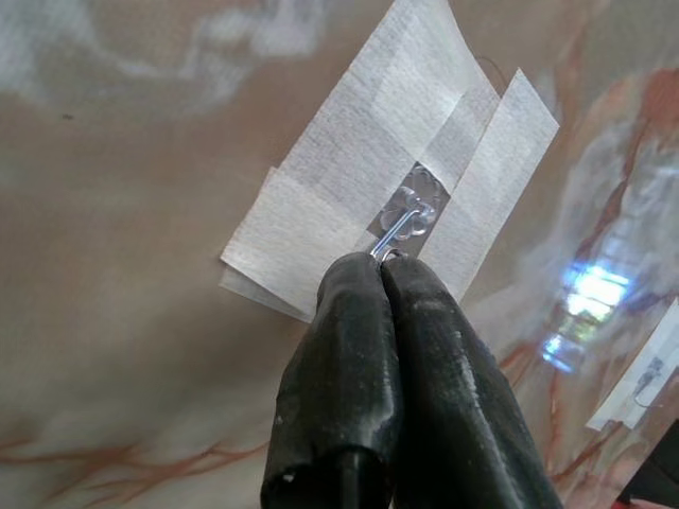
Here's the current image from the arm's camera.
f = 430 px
Query: Point to a small metal hook, then give the depth in cm. Not visible? Then just say N/A.
Result: x=395, y=229, 13.5 centimeters
Query: In this picture, how far from the camera is the marbled board at x=139, y=158? I need it in cm. Not visible? Then just say N/A.
Result: 9.0 centimeters
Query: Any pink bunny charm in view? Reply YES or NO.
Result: NO
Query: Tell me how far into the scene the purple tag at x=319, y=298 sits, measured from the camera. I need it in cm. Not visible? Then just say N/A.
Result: N/A
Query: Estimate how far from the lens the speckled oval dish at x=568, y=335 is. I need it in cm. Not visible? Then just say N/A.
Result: N/A
